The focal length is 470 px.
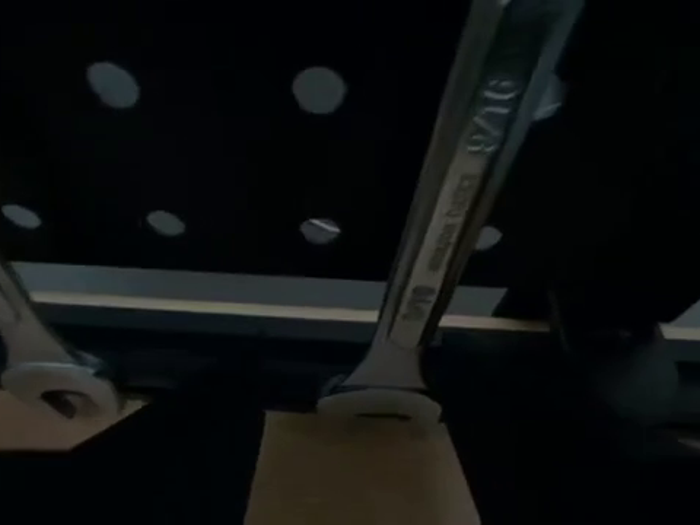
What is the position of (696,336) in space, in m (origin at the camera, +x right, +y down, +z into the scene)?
(0.087, 0.019, 0.126)

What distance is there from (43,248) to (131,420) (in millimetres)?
61

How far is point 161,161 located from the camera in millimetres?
81

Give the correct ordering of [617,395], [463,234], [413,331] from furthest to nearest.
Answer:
[617,395], [413,331], [463,234]

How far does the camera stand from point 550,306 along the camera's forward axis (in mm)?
125

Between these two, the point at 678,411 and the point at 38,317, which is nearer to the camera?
the point at 38,317

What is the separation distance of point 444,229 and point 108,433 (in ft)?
0.181

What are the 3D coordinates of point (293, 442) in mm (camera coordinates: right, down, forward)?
(-15, 48, 125)

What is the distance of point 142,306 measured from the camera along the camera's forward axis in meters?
0.121

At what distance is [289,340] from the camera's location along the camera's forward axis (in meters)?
0.121

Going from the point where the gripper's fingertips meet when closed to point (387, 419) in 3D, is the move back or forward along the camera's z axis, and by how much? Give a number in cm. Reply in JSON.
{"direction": "forward", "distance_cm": 1.9}

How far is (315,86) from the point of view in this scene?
6.9 centimetres

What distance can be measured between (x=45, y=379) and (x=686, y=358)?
155 mm

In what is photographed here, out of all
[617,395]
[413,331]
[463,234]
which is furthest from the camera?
[617,395]

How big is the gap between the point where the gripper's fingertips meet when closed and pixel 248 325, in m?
0.030

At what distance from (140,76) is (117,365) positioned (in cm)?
7.6

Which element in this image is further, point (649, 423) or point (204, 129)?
point (649, 423)

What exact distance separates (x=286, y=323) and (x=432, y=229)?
0.060 metres

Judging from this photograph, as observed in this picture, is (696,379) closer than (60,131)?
No

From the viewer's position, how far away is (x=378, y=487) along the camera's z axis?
0.396 feet

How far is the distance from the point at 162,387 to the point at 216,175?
6.3cm

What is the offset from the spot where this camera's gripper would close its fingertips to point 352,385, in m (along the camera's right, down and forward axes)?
(0.000, 0.009, 0.000)

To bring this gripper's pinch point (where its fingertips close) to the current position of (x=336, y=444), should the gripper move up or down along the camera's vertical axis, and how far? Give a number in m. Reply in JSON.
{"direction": "down", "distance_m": 0.029}

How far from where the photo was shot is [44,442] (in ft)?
0.398

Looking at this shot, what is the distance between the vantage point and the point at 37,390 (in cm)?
11.0

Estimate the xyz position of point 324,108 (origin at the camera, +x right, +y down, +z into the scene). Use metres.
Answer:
(-0.004, -0.023, 0.072)

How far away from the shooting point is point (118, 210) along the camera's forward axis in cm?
9.1
